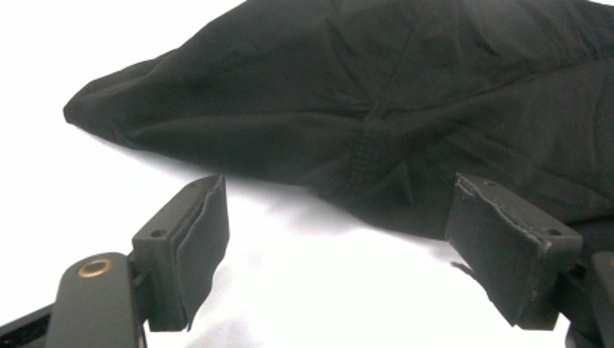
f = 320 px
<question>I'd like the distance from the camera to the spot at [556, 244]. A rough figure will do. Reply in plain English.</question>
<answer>The z-distance from the camera to the spot at [556, 244] is 6 cm.</answer>
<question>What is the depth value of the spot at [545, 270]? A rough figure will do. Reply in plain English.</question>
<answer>Looking through the camera, the spot at [545, 270] is about 7 cm away.</answer>
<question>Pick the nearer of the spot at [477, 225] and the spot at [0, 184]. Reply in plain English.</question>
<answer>Of the spot at [477, 225] and the spot at [0, 184], the shallower in depth is the spot at [477, 225].</answer>
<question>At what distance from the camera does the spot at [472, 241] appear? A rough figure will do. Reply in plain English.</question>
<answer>Seen from the camera, the spot at [472, 241] lies at a depth of 9 cm.</answer>
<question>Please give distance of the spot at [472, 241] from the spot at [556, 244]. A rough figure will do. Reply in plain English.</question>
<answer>The vector from the spot at [472, 241] to the spot at [556, 244] has a length of 2 cm.</answer>
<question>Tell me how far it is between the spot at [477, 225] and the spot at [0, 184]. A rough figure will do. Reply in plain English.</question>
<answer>The actual distance between the spot at [477, 225] and the spot at [0, 184] is close to 19 cm.</answer>
